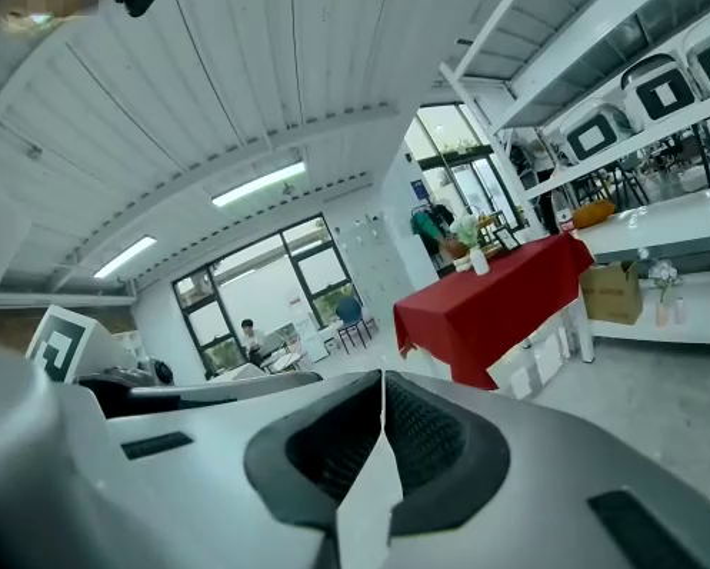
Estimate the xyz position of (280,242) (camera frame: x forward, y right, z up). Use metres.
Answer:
(4.165, -1.475, 0.814)

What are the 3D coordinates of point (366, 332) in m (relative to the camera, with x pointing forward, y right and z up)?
(3.581, 0.182, -0.803)

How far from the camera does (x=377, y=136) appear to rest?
2891mm

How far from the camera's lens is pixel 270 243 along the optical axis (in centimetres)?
414.8

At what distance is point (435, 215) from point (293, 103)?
308.0 cm

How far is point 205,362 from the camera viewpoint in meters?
4.041

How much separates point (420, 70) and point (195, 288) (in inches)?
203.13

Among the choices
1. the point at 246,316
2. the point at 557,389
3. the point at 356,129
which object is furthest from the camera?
the point at 246,316

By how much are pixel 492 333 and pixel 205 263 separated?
4823mm

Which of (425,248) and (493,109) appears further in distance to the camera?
(493,109)

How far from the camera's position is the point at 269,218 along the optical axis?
155.12 inches

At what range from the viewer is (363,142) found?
2.933 metres

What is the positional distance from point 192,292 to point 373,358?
12.760ft

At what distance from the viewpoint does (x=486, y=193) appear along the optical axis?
4.483m

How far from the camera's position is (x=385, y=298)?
12.080ft

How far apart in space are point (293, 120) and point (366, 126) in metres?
1.074

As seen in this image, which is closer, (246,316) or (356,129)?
(356,129)

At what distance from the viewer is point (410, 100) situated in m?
2.018

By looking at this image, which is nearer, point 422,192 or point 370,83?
point 370,83

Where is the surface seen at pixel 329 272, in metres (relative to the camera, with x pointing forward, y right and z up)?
(4.275, -0.511, 0.237)

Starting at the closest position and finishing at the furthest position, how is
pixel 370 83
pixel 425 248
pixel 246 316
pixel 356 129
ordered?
pixel 370 83 → pixel 356 129 → pixel 425 248 → pixel 246 316

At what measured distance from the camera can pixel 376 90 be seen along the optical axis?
1936mm

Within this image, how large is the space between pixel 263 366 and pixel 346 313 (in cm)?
157.3
